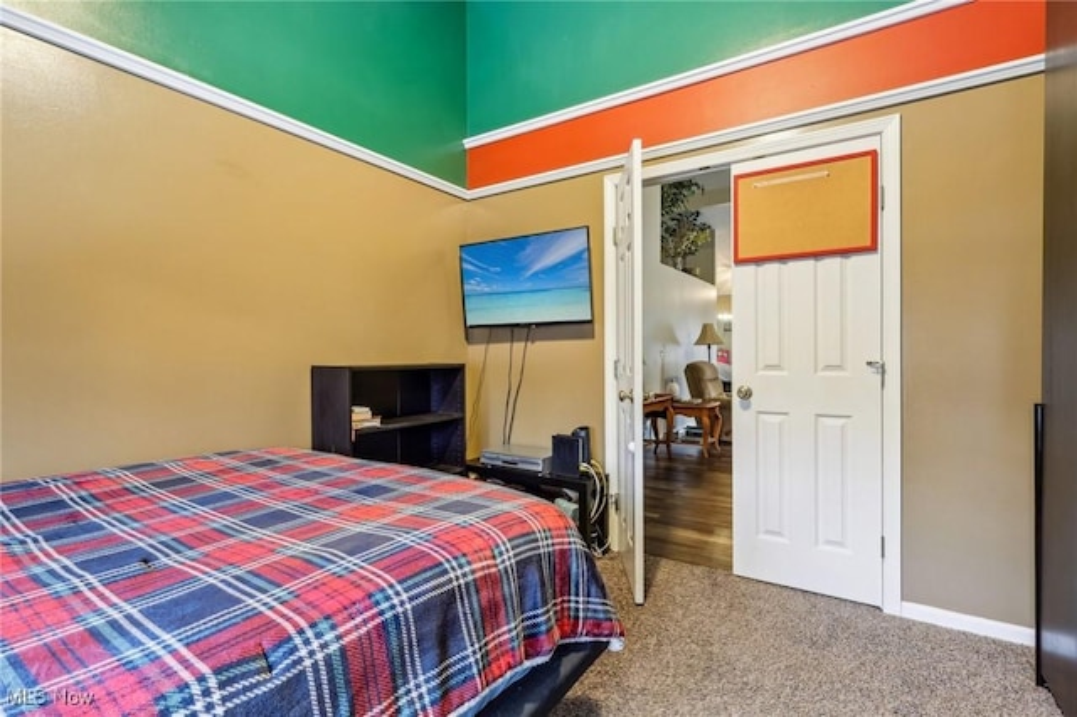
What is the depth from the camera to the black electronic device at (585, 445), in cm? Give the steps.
Edge pixels: (577, 426), (590, 460)
Physical span across the line of sight: about 20.6 cm
Span in pixels = sqrt((590 - 577)^2 + (460 - 426)^2) = 36 px
Focal length: about 510 px
Distance = focal length * physical span / span in pixels = 510 * 20.6 / 36 = 291.8 cm
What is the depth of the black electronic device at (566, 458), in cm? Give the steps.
Edge pixels: (566, 434), (566, 476)
Physical span across the line of sight: about 23.5 cm
Span in pixels = 476 - 434 = 42 px
Distance = focal length * physical span / span in pixels = 510 * 23.5 / 42 = 285.4 cm
